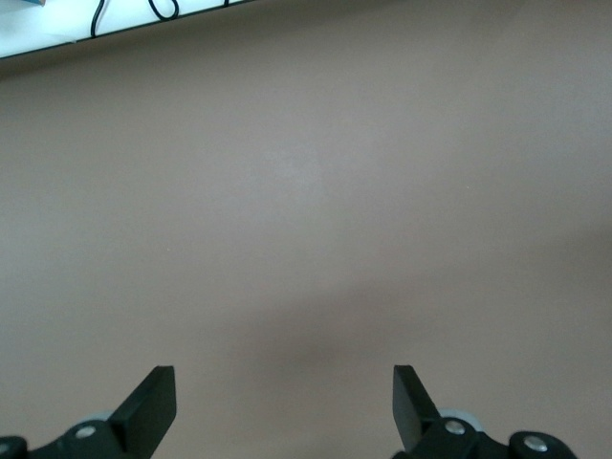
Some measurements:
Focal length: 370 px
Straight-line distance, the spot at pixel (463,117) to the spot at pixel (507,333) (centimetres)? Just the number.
34
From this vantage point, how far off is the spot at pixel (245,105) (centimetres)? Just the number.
57
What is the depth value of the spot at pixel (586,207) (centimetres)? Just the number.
57
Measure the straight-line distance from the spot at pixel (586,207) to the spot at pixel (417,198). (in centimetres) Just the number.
26
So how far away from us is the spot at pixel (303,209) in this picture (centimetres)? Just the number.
58
